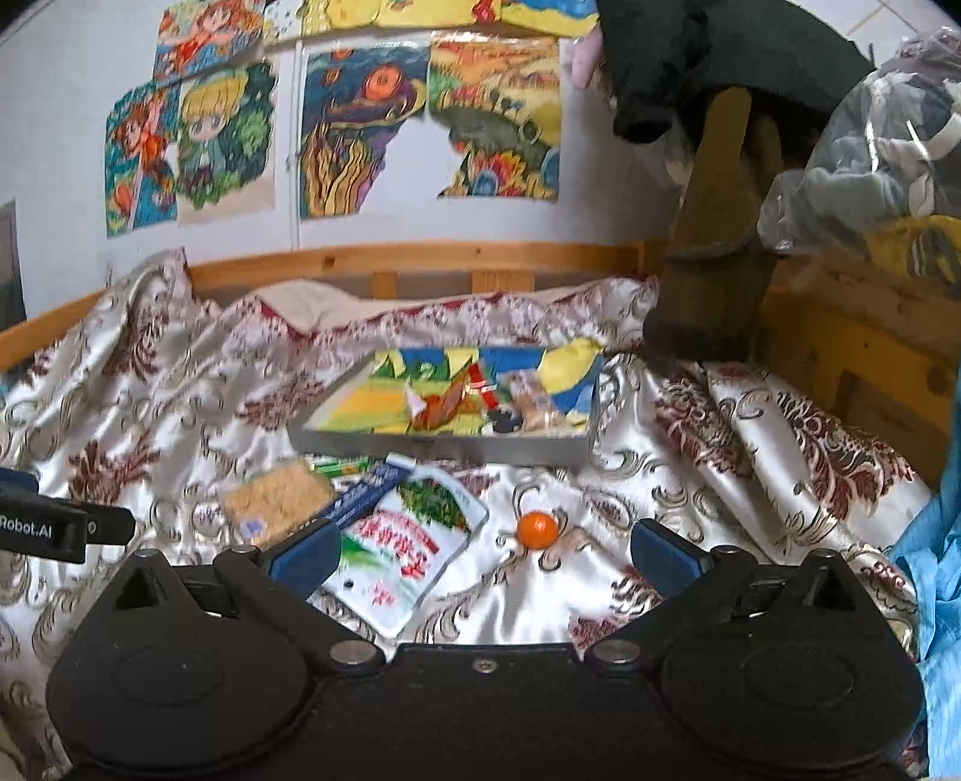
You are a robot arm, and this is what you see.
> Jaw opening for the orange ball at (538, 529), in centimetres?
3.6 cm or so.
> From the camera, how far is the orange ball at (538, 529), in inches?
The camera is 14.2 in from the orange ball at (538, 529).
